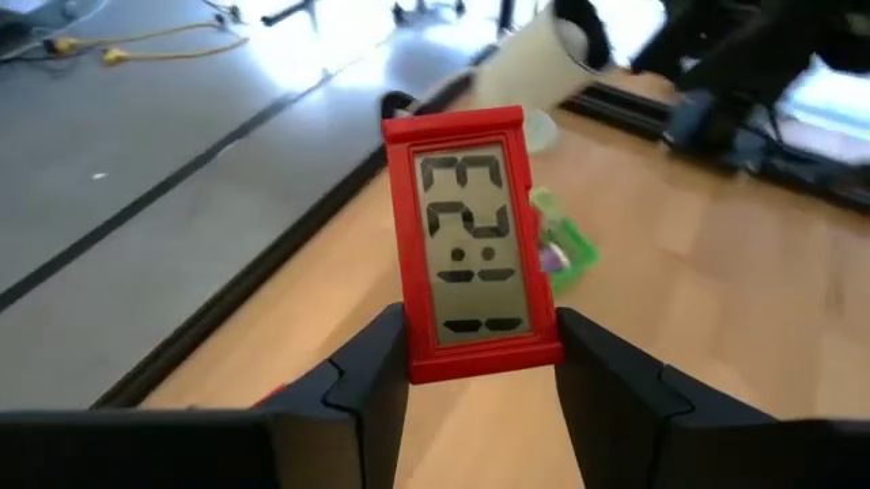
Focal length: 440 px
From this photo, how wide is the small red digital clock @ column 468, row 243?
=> I'd estimate 1.2in.
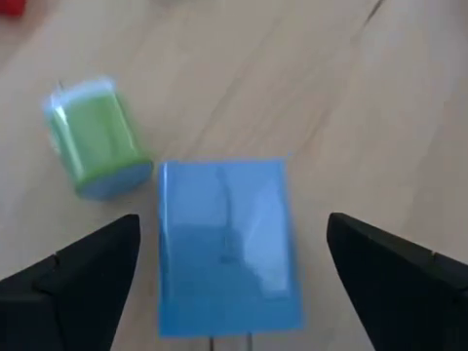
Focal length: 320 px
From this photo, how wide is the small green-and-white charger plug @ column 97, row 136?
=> I'd estimate 1.0in.
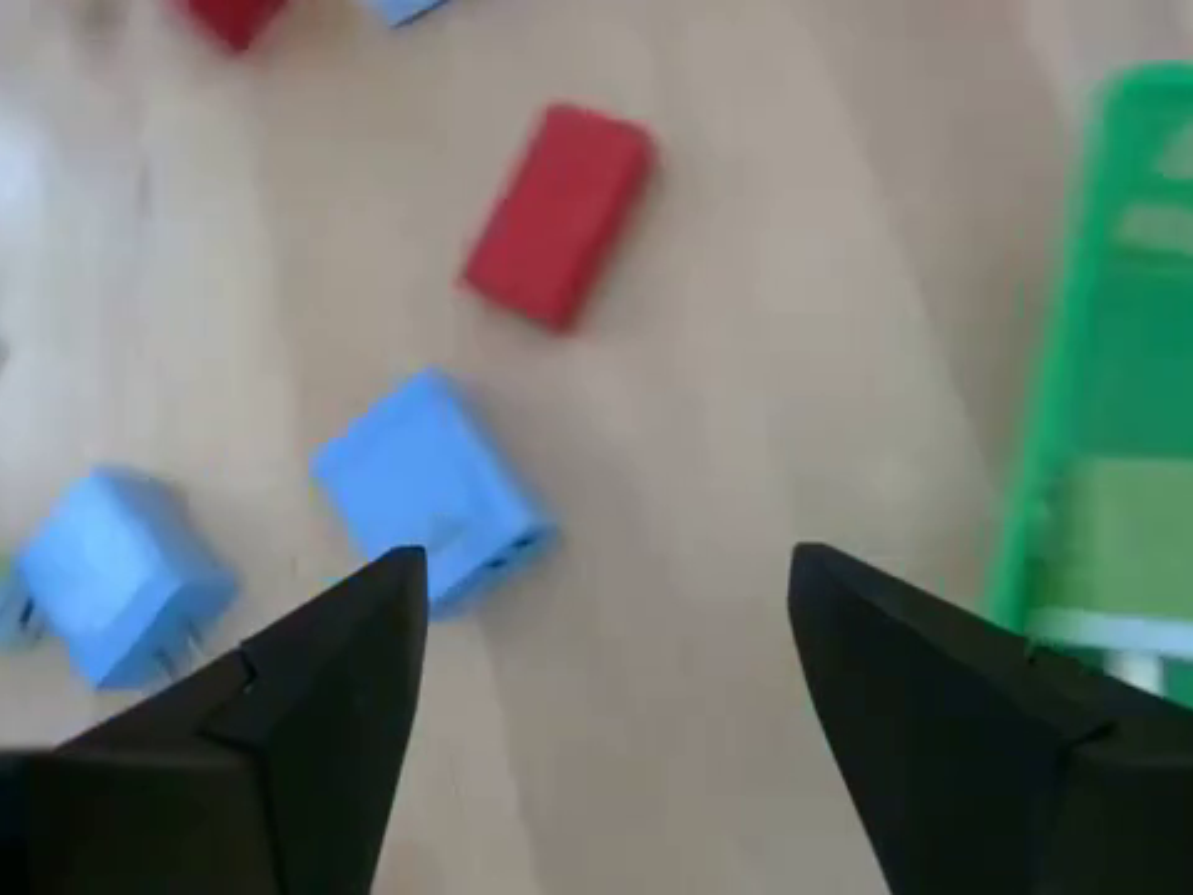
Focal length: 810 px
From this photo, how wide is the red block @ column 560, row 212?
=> I'd estimate 1.5in.
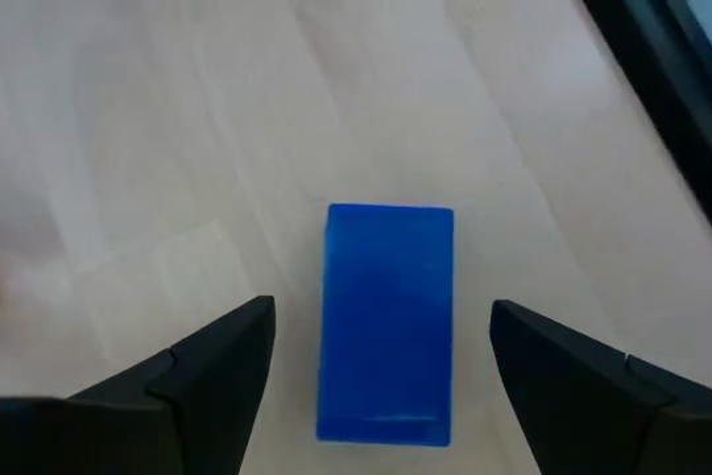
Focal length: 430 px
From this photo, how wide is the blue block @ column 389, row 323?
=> I'd estimate 1.3in.
